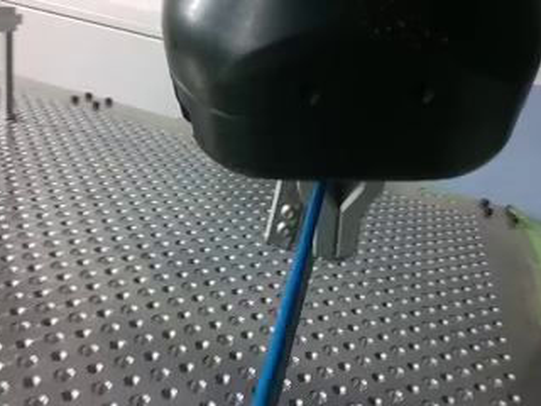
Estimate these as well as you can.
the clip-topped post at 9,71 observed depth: 562 millimeters
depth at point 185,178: 517 millimeters
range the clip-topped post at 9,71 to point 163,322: 390 millimeters
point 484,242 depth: 510 millimeters
